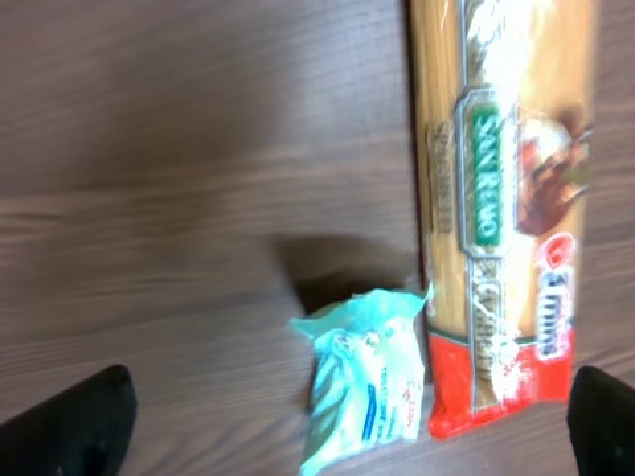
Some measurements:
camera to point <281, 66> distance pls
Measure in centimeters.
About 19 cm from the camera.
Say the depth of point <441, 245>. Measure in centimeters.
Approximately 21 cm.
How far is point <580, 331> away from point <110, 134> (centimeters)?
About 28 cm apart.
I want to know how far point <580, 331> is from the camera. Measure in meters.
Point <580, 331> sits about 0.26 m away.
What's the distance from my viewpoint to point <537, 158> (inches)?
7 in or so.
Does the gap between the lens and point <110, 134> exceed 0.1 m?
Yes.
